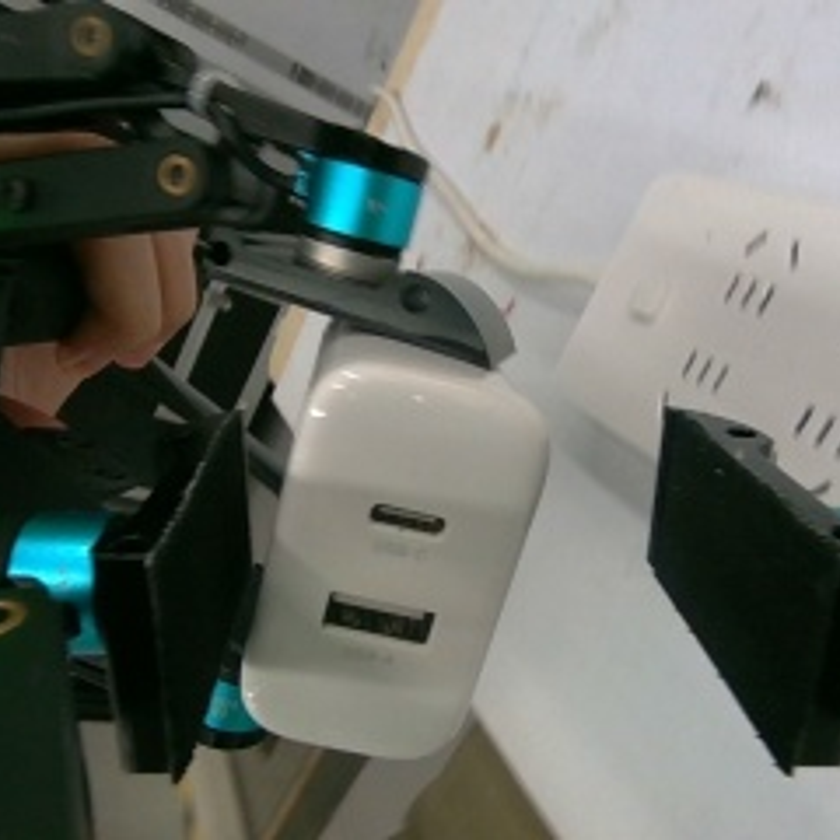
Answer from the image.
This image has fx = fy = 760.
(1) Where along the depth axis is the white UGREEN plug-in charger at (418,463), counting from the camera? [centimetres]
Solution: Maybe 7.7 cm.
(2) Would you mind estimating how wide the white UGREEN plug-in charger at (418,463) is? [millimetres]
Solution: That'd be about 25 mm.
